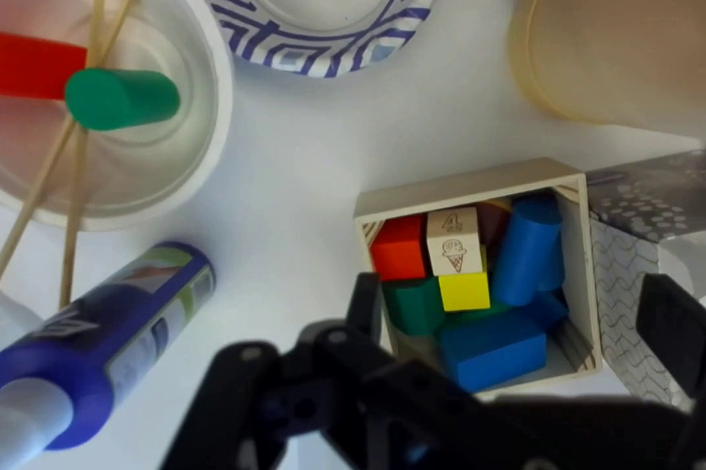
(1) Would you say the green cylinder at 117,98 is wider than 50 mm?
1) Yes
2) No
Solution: 2
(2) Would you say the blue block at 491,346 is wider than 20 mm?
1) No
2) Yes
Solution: 2
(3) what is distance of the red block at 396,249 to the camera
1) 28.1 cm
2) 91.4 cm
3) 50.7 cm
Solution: 1
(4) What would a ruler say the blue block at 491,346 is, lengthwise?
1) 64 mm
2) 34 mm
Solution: 1
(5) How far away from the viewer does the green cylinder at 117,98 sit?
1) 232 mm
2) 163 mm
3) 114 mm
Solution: 1
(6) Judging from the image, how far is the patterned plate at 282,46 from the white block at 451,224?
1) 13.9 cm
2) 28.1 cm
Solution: 1
